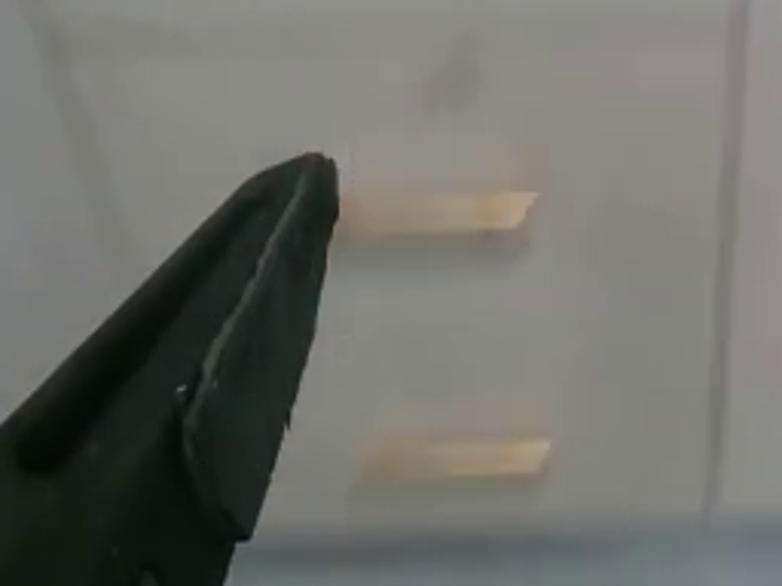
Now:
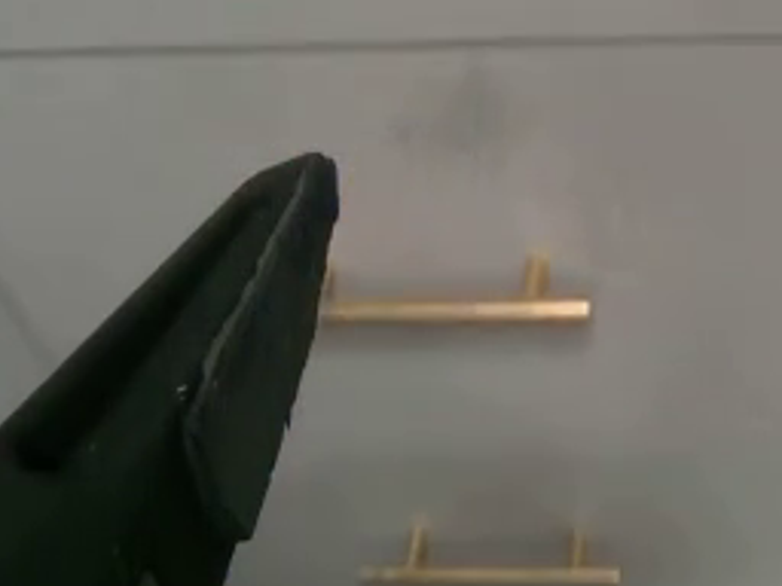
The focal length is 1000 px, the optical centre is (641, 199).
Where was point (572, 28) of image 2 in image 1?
[514, 19]
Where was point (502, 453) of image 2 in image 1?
[455, 359]
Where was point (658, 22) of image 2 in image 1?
[565, 15]
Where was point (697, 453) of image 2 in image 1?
[597, 356]
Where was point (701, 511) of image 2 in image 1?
[601, 413]
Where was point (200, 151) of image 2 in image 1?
[273, 102]
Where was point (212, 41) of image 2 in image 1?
[294, 25]
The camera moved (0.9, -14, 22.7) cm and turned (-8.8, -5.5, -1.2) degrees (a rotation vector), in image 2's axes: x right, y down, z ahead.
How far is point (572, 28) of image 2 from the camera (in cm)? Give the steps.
Match in image 1: (514, 19)
Lens distortion: small
Without the rotation = (514, 19) rotated by (8.8, 5.5, 1.2) degrees = (613, -145)
Parallax in y = -145 - 28 = -173 px
Pixels from centre = -145 - 199 = -344 px
Depth = (focal length · move down - pixels from centre · move ahead) / parallax = (1000 · (-14) - (-344) · 22.7) / (-173) = (-14000 - (-7808.8)) / (-173) = -6191.2 / (-173) = 35.8 cm
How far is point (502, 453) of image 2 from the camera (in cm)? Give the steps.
Match in image 1: (455, 359)
Lens distortion: small
Without the rotation = (455, 359) rotated by (8.8, 5.5, 1.2) degrees = (553, 200)
Parallax in y = 200 - 453 = -253 px
Pixels from centre = 200 - 199 = 1 px
Depth = (focal length · move down - pixels from centre · move ahead) / parallax = (1000 · (-14) - 1 · 22.7) / (-253) = (-14000 - 22.7) / (-253) = -14022.7 / (-253) = 55.4 cm
